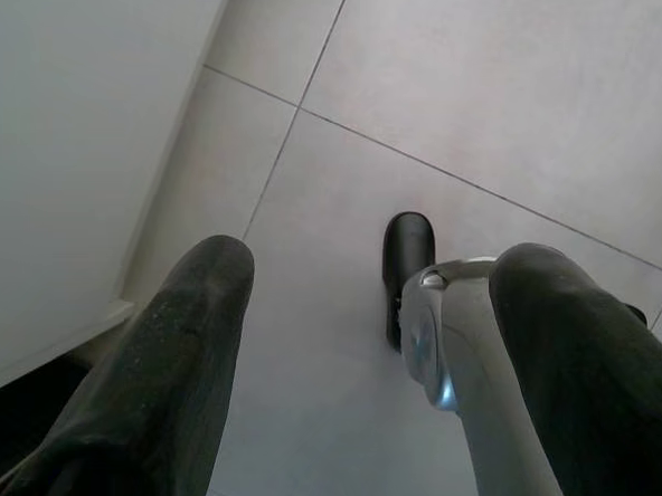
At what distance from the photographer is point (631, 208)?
0.613 meters

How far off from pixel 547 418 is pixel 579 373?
1.4 cm

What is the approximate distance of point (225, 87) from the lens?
0.623 m

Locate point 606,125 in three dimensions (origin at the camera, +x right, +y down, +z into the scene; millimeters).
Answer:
(374, -166, 604)

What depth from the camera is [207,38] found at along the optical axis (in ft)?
1.752

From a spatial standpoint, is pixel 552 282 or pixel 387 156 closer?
pixel 552 282

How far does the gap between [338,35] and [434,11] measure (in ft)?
0.430

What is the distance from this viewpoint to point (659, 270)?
0.622m

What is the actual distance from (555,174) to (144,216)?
1.838 ft

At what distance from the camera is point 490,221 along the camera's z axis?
62.3 centimetres

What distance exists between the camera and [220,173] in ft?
2.088

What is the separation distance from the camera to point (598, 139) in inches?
23.88

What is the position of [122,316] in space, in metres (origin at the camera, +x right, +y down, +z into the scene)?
(-0.294, 0.097, 0.650)

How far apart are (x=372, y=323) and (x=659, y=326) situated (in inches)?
16.01

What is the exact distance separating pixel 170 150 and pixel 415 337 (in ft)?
1.424

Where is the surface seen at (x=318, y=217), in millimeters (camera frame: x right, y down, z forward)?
(-18, -43, 635)

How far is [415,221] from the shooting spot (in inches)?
24.04

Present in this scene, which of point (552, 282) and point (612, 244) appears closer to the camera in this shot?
point (552, 282)

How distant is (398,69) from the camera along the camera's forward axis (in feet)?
1.999

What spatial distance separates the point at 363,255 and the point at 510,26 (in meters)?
0.363

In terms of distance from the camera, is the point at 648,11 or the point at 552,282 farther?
the point at 648,11
